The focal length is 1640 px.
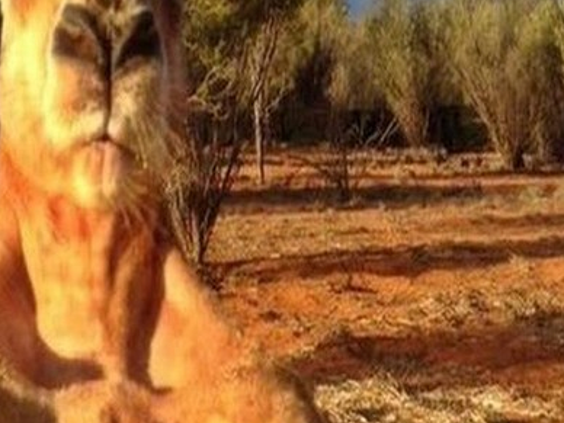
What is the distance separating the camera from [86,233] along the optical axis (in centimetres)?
200

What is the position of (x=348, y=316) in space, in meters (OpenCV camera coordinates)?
(0.63, 1.00, 15.63)

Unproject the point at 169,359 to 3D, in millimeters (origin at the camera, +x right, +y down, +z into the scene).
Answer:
(-137, 180, 1981)

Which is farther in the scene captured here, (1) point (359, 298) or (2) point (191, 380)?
(1) point (359, 298)

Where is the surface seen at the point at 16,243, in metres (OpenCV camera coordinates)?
(-0.33, 0.04, 2.04)

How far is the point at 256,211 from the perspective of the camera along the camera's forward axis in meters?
27.8

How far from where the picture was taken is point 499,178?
3717 centimetres

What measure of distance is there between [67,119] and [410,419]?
929cm

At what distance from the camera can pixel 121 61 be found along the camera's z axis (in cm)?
191

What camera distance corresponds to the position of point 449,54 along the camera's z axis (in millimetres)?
42702

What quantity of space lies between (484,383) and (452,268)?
272 inches

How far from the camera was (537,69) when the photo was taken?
133ft

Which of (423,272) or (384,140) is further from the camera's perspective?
(384,140)

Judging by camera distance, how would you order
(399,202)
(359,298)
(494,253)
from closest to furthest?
(359,298)
(494,253)
(399,202)

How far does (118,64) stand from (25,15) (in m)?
0.22

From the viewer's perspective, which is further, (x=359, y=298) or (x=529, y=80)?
(x=529, y=80)

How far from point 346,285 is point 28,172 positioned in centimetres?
1556

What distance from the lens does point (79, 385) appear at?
1923 mm

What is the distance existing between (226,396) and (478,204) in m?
27.4

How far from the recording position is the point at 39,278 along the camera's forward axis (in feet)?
6.62

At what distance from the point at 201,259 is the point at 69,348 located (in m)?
15.9

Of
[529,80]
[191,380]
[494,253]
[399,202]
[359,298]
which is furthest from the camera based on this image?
[529,80]

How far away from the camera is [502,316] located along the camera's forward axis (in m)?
15.7
